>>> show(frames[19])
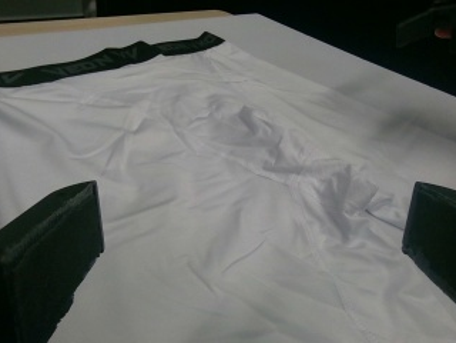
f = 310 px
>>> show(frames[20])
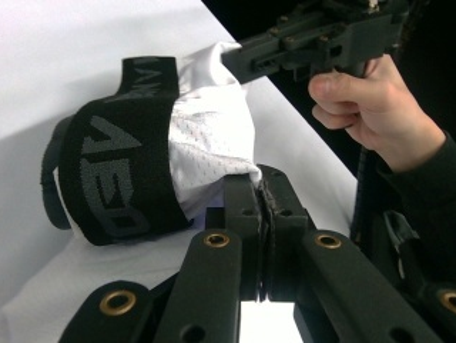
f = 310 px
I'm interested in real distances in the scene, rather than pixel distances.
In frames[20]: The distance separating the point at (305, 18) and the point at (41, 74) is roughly 7.6 in.
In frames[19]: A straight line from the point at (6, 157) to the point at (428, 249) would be 9.3 in long.
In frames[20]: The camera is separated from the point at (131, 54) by 11.2 in.
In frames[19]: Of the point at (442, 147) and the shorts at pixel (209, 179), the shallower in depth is the shorts at pixel (209, 179).
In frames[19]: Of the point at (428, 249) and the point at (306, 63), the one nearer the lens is the point at (428, 249).
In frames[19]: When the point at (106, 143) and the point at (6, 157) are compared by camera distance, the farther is the point at (106, 143).
